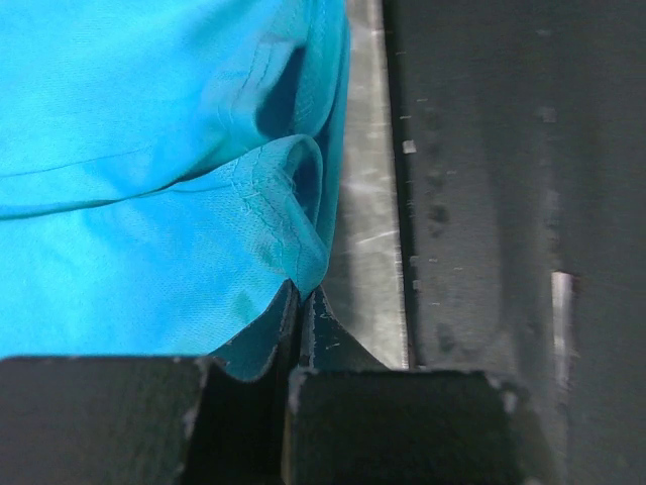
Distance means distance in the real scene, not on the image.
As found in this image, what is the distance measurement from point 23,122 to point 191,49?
0.092 meters

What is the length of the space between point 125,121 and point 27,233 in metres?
0.078

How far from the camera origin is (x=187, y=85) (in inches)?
7.08

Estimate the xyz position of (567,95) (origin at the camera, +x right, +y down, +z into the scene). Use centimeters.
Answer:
(10.6, -6.4, 16.8)

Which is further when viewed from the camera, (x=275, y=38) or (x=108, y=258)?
(x=108, y=258)

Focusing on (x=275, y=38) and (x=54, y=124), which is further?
(x=54, y=124)

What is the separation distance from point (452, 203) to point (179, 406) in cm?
16.6

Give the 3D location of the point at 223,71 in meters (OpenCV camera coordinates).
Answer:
(-0.043, -0.076, 0.172)

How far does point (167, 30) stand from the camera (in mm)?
178

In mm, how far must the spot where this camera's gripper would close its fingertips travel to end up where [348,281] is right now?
45

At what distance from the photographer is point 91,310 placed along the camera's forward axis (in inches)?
7.61

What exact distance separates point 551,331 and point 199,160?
0.570 ft

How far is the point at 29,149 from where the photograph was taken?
190mm

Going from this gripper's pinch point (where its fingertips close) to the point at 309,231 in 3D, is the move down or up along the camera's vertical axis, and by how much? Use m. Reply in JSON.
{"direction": "up", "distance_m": 0.022}

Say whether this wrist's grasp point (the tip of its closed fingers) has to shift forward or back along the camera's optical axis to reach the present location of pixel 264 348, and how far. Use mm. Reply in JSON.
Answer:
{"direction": "back", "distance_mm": 63}

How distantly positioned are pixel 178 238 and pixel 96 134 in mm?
66

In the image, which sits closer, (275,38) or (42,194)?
(275,38)

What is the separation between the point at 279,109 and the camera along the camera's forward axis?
0.161 m

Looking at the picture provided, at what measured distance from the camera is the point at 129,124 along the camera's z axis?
184 mm

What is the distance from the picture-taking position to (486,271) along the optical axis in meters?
0.179

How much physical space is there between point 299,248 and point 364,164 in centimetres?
6.9

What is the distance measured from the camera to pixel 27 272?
19.9 cm

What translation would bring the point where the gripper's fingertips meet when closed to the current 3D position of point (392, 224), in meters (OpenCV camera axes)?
(0.039, -0.027, 0.036)

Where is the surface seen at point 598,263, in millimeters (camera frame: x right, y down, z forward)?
(122, 8, 172)

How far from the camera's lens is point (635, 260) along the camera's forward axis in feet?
0.559
